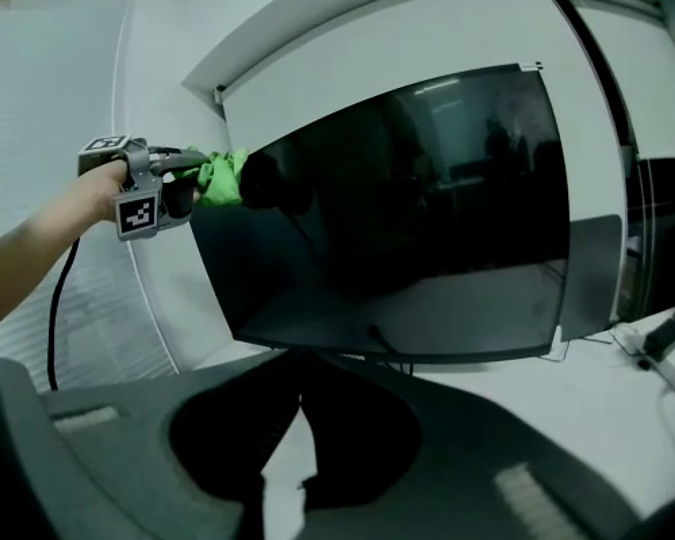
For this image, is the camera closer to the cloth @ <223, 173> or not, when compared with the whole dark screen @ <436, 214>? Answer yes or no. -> no
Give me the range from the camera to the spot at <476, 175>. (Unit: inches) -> 7.3 in
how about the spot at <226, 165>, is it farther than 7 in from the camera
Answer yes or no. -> yes
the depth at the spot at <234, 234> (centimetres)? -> 32.7 cm
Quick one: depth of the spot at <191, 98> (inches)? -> 20.2 in
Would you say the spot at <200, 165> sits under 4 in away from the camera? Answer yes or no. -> no
